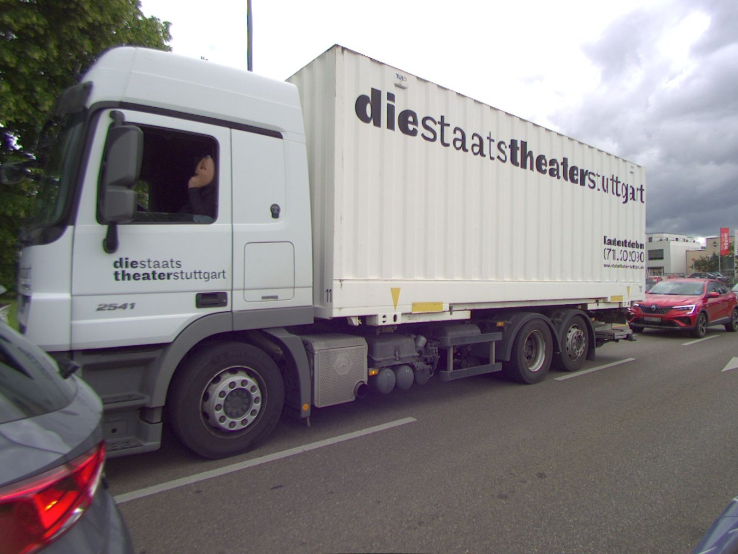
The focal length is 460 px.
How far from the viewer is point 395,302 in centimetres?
491

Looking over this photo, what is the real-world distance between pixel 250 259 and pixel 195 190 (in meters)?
0.69

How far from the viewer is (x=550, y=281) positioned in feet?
22.3

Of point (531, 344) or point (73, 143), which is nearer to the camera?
point (73, 143)

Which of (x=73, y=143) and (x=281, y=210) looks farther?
(x=281, y=210)

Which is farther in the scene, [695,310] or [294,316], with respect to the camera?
[695,310]

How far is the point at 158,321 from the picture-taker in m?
3.51

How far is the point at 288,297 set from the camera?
419 centimetres

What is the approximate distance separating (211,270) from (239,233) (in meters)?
0.38

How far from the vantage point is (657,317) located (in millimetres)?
12096

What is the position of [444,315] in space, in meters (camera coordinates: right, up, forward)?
(0.91, -0.44, 5.46)

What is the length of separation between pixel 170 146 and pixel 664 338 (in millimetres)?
11859

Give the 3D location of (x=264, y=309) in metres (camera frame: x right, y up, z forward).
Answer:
(-0.91, -0.27, 4.00)

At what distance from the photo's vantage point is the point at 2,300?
1708mm

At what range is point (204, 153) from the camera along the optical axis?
3871 mm

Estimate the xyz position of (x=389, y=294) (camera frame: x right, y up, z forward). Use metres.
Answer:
(0.21, -0.18, 4.86)

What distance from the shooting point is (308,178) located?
4318 mm

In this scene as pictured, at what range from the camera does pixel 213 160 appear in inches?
154

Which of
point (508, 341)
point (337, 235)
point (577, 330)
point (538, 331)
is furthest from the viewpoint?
point (577, 330)

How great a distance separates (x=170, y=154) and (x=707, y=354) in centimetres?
1009

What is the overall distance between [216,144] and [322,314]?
1.81 meters

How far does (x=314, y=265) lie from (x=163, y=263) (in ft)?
5.24

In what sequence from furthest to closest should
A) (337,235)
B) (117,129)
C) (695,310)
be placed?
(695,310) > (337,235) > (117,129)
